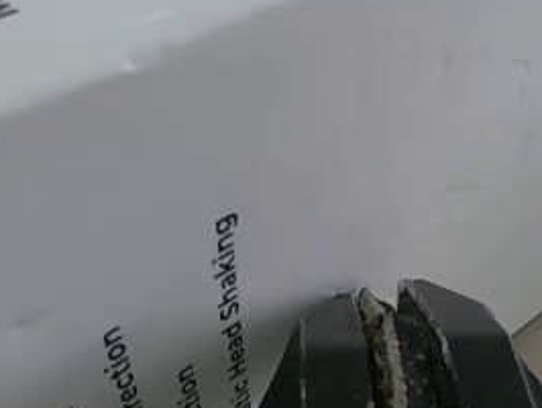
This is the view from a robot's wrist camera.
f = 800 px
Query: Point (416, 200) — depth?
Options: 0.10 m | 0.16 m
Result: 0.10 m
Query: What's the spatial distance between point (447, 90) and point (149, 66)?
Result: 0.04 m
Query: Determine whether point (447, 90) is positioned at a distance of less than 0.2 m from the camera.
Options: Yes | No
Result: Yes
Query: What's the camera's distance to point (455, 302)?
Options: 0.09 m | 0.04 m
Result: 0.09 m
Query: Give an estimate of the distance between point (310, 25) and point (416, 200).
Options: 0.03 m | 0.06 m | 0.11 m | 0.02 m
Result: 0.03 m
